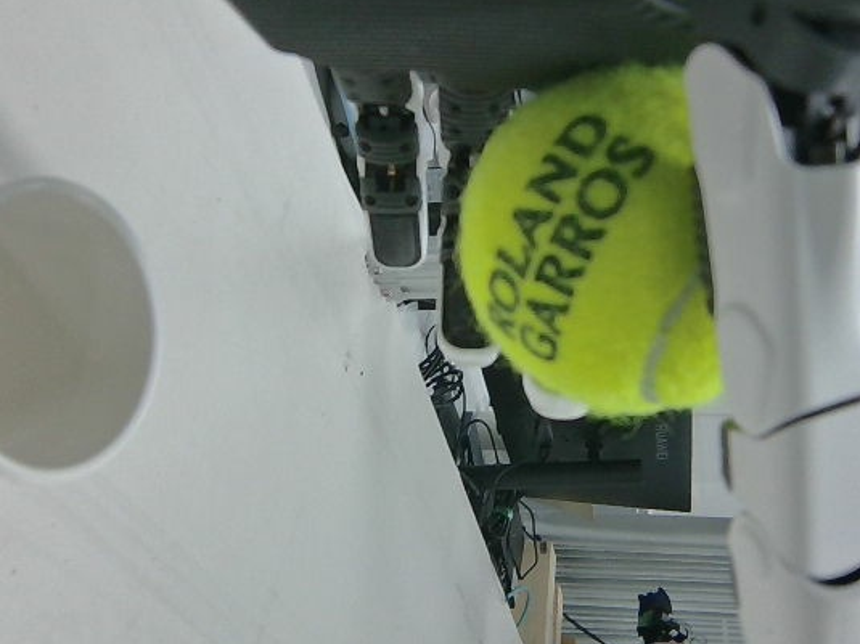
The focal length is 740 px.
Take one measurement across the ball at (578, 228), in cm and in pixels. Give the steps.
Physical size ≈ 5.1 cm
Edge pixels: (559, 84), (605, 418)
Apparent size = √((605 − 559)² + (418 − 84)²) = 337 px
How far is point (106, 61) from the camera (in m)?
0.378
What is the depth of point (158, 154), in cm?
42.4
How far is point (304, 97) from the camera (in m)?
0.587
